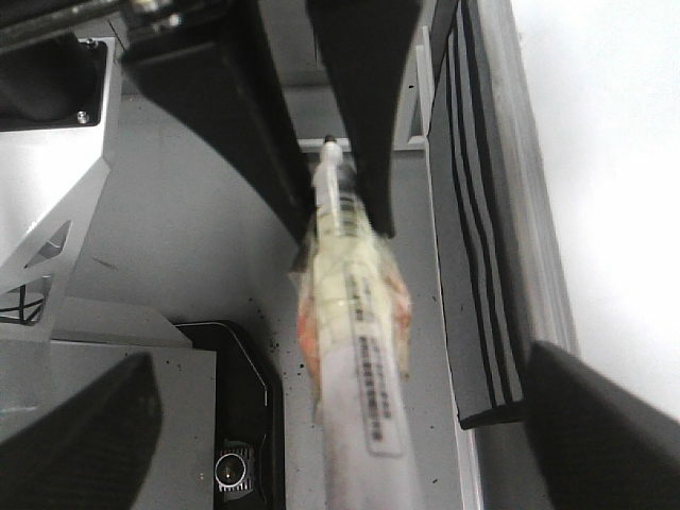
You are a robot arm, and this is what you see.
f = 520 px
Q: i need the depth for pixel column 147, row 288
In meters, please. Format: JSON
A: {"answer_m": 1.137}
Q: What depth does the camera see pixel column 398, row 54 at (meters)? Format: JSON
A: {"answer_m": 0.104}
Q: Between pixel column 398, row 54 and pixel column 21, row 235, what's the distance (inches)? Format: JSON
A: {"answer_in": 15.5}
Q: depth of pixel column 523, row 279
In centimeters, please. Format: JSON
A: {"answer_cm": 25.5}
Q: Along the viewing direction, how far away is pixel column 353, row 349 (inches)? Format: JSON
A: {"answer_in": 3.7}
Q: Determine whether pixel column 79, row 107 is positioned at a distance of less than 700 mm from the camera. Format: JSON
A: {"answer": true}
